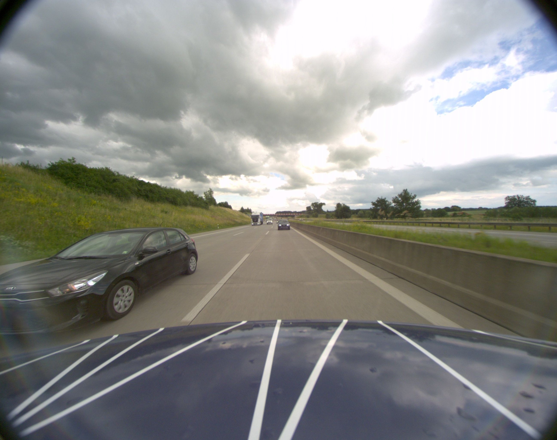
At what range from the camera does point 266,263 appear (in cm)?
745

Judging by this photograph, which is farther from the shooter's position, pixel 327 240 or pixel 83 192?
pixel 83 192

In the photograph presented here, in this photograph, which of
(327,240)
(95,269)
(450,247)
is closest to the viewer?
(95,269)

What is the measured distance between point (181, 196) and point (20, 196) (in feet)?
125

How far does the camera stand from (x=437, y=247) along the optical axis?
5.22 metres

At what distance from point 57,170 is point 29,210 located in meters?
14.8

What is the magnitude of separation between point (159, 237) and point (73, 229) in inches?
744

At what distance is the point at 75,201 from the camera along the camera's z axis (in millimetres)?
21939

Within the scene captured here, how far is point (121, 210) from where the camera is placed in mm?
24720

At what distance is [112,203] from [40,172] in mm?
8146

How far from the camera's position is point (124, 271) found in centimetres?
348

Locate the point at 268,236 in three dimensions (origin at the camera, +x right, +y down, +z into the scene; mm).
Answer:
(-1038, 1407, 19098)

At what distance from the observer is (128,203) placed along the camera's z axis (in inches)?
1234

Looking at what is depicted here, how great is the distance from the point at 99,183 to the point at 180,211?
17.2m

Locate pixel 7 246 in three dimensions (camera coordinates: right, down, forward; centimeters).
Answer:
(-1586, 139, 1140)

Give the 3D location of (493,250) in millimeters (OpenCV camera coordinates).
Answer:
(4851, 643, 4435)

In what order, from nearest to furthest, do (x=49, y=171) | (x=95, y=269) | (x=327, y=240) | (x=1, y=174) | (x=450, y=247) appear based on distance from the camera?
1. (x=95, y=269)
2. (x=450, y=247)
3. (x=327, y=240)
4. (x=1, y=174)
5. (x=49, y=171)

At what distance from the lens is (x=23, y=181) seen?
20.0 metres

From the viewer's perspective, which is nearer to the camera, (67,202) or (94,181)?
(67,202)

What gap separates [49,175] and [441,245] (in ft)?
134

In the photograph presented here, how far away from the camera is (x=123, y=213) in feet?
86.5

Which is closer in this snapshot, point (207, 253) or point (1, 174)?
point (207, 253)

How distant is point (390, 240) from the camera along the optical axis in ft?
19.5
